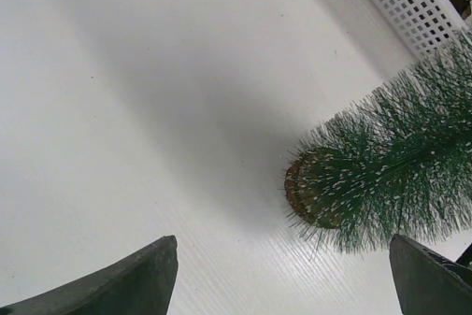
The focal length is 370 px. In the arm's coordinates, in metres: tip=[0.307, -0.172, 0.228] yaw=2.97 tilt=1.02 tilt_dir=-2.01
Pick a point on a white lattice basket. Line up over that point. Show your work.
White lattice basket: at (411, 0)
Where the gripper would land: (195, 234)
Offset right in the picture ≈ 0.213 m
Offset up in the picture ≈ 0.250 m
Picture right, in the arm's axes = (cos(yaw), sin(yaw)) = (cos(2.97), sin(2.97)) = (-0.985, 0.171)
Picture up, in the arm's axes = (-sin(yaw), cos(yaw)) = (-0.171, -0.985)
Move = offset right * picture right + offset up * picture up = 0.213 * (-0.985, 0.171) + 0.250 * (-0.171, -0.985) = (-0.253, -0.210) m
Goal = tip + move = (0.307, -0.172) + (-0.253, -0.210) = (0.054, -0.382) m
Distance to move = sqrt((-0.253)^2 + (-0.210)^2) = 0.329 m
Lined up before moving (within 0.02 m)? 0.329 >= 0.02, so no
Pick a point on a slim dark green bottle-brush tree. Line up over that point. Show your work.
Slim dark green bottle-brush tree: at (462, 140)
Where the gripper would land: (195, 234)
Offset right in the picture ≈ 0.121 m
Offset up in the picture ≈ 0.057 m
Picture right, in the arm's axes = (cos(yaw), sin(yaw)) = (cos(2.97), sin(2.97)) = (-0.985, 0.171)
Picture up, in the arm's axes = (-sin(yaw), cos(yaw)) = (-0.171, -0.985)
Move = offset right * picture right + offset up * picture up = 0.121 * (-0.985, 0.171) + 0.057 * (-0.171, -0.985) = (-0.129, -0.035) m
Goal = tip + move = (0.307, -0.172) + (-0.129, -0.035) = (0.178, -0.207) m
Distance to move = sqrt((-0.129)^2 + (-0.035)^2) = 0.134 m
Lined up before moving (within 0.02 m)? 0.134 >= 0.02, so no
